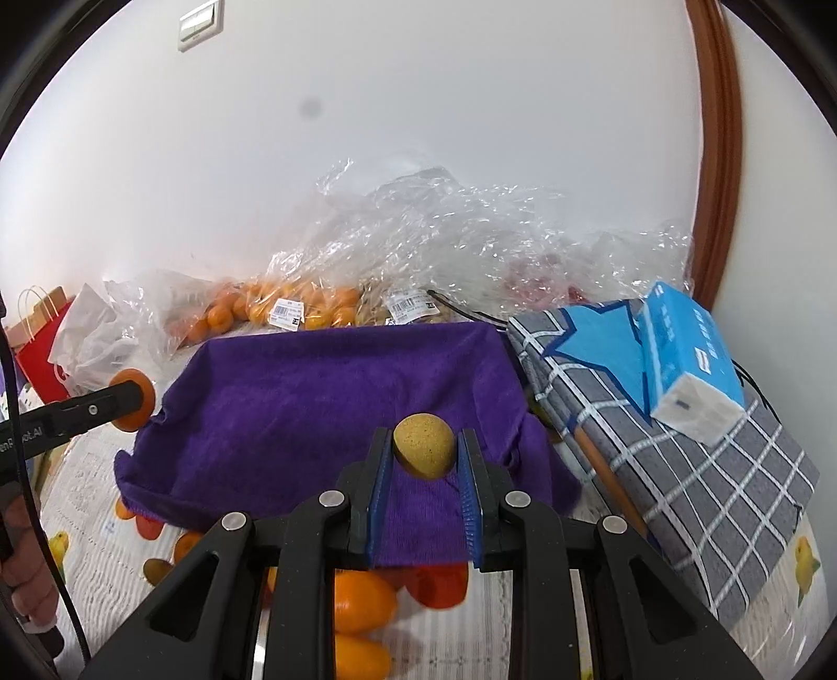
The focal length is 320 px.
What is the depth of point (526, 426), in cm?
21.4
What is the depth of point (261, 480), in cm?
21.7
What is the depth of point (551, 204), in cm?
38.5
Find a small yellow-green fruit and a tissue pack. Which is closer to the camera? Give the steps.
Small yellow-green fruit: at (422, 438), depth ≈ 10.9 cm
Tissue pack: at (696, 393), depth ≈ 18.0 cm
Comparison: 10.9 < 18.0
Closer: small yellow-green fruit
